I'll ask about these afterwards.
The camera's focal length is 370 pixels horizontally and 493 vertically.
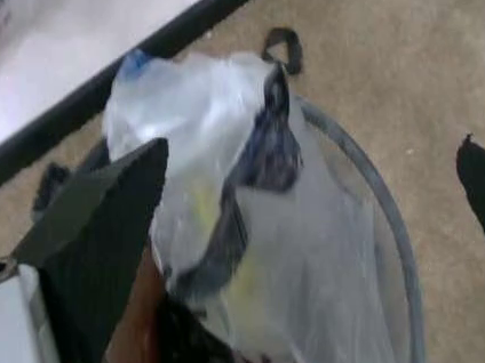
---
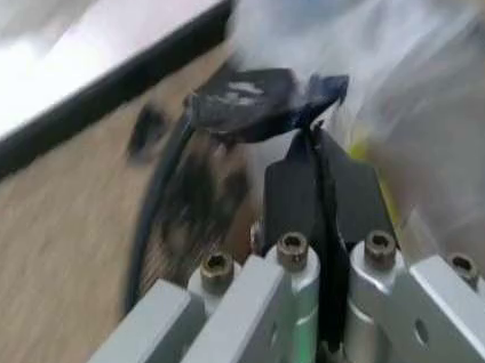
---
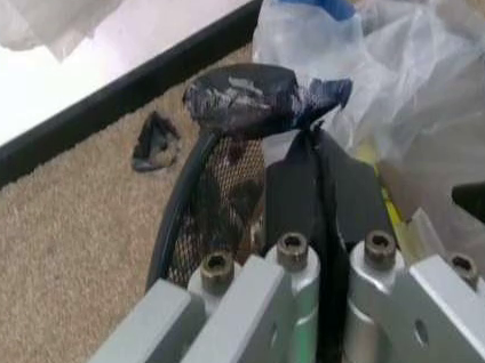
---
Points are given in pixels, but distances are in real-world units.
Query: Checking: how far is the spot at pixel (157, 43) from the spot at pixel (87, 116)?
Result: Somewhere around 11.3 centimeters.
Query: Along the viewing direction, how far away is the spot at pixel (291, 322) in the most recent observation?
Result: It's about 8.4 centimeters away.
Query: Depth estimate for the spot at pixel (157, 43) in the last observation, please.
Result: It's 44.1 centimeters away.
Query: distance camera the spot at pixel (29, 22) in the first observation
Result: The camera is 32.6 centimeters from the spot at pixel (29, 22) in the first observation.
